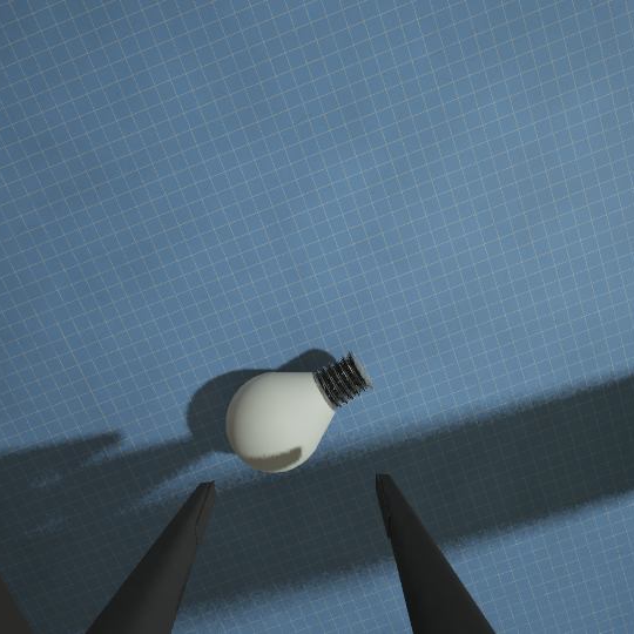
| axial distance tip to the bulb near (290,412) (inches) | 1.7 |
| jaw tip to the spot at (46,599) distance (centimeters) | 24.8 |
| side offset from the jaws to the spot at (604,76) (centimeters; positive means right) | +17.6 |
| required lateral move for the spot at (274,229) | left |
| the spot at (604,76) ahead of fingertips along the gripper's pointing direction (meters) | 0.104 |
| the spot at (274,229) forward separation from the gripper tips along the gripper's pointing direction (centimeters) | 9.9 |
